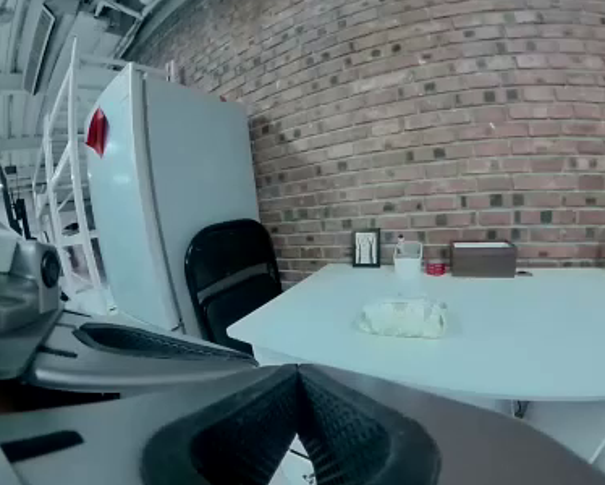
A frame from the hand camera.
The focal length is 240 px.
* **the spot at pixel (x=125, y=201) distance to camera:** 69 cm
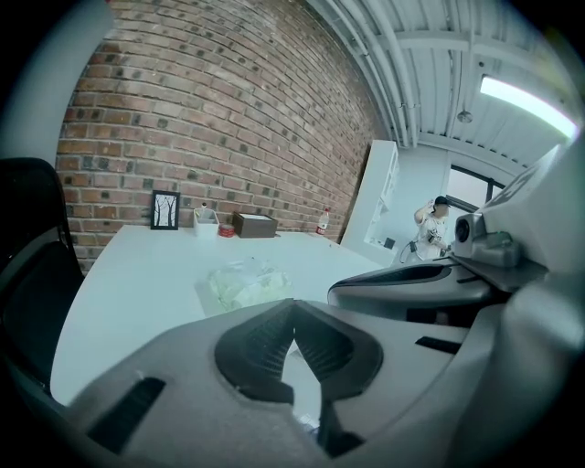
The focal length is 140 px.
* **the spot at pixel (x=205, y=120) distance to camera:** 41 cm
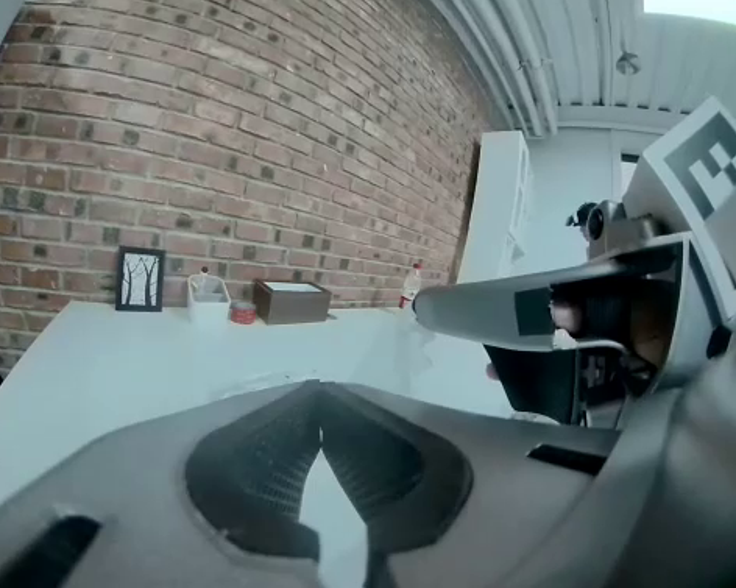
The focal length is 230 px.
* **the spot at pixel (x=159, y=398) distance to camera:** 24 cm
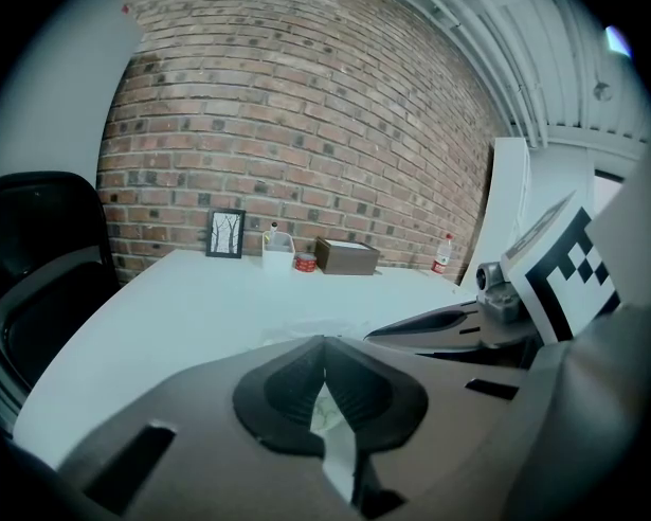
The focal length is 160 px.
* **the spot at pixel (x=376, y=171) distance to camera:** 56 cm
